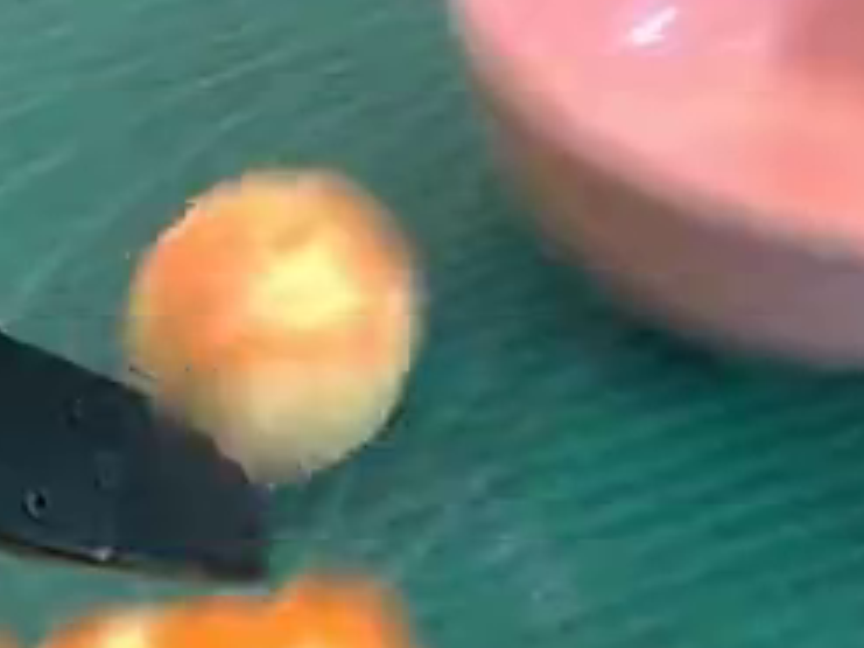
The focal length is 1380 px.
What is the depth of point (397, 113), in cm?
46.0
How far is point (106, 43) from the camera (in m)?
0.494
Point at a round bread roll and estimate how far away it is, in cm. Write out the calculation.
Pixel: (278, 299)
Edges: (171, 226), (394, 401)
Span in the image = sqrt((394 - 171)^2 + (401 - 226)^2) = 283 px
Physical span ≈ 7.4 cm
Distance = focal length * physical span / span in the image = 1380 * 7.4 / 283 = 36.1 cm
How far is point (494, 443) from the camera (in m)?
0.369
